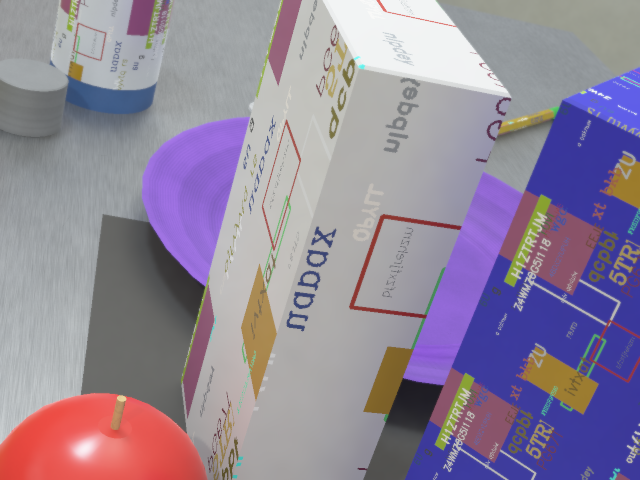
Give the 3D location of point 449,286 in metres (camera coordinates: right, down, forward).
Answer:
(0.064, 0.023, 0.528)

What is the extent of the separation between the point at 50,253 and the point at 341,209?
23.0 centimetres

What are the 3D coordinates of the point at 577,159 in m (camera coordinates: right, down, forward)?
(0.058, -0.018, 0.239)

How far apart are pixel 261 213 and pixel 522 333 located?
99mm

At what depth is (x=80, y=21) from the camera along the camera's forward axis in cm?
57.8

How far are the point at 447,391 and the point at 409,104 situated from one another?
0.245ft

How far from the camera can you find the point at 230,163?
55.9cm

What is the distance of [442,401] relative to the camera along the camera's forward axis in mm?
277

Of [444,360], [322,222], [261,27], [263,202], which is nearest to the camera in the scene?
[322,222]

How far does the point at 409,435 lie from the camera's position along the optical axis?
1.390ft

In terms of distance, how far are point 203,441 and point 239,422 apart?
4.8cm

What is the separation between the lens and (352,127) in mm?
260

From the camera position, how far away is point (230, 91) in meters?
0.677

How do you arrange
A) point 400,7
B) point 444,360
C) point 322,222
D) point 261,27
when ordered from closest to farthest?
1. point 322,222
2. point 400,7
3. point 444,360
4. point 261,27

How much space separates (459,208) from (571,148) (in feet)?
0.152

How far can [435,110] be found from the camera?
262 millimetres

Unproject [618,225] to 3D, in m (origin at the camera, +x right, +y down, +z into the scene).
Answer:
(0.066, -0.003, 0.237)

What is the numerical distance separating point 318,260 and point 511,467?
0.237 feet

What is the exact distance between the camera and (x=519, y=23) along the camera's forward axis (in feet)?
3.317

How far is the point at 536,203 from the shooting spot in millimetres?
247

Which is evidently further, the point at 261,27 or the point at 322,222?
the point at 261,27

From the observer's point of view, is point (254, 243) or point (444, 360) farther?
point (444, 360)

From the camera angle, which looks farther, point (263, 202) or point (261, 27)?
point (261, 27)
